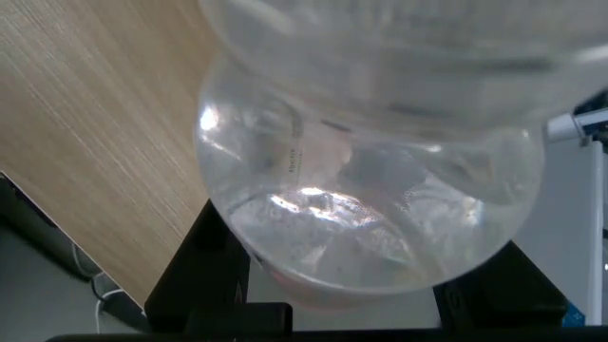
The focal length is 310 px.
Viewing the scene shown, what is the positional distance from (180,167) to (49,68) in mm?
158

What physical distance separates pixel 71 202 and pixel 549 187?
2414 millimetres

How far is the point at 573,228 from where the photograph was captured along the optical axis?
5.494 feet

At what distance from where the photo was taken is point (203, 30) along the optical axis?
0.418 meters

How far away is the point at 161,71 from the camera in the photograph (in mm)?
374

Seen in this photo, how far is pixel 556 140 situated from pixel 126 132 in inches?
108.88

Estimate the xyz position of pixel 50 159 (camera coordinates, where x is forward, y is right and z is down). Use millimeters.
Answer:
(293, -240, -11)

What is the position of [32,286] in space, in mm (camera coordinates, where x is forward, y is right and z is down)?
(788, -692, 298)

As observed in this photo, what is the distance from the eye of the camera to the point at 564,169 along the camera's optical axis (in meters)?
1.962

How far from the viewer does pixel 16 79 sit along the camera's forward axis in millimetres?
290

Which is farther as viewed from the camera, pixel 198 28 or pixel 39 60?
pixel 198 28

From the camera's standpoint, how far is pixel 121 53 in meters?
0.349

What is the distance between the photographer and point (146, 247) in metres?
0.327

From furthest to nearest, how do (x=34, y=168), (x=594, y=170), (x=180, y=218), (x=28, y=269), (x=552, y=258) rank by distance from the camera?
(x=594, y=170), (x=552, y=258), (x=28, y=269), (x=180, y=218), (x=34, y=168)

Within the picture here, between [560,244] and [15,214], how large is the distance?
2.322 m

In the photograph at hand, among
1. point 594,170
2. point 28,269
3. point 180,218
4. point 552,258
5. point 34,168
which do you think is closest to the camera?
point 34,168

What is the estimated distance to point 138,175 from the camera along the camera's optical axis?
0.337 metres

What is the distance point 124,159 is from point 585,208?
234.6 centimetres

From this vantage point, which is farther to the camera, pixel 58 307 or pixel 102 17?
pixel 58 307

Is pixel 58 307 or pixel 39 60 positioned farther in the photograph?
pixel 58 307

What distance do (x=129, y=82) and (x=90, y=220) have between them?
0.519 feet

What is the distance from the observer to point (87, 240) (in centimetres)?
29.6

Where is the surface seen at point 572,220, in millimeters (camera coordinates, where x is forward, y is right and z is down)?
(1705, 1511, 281)
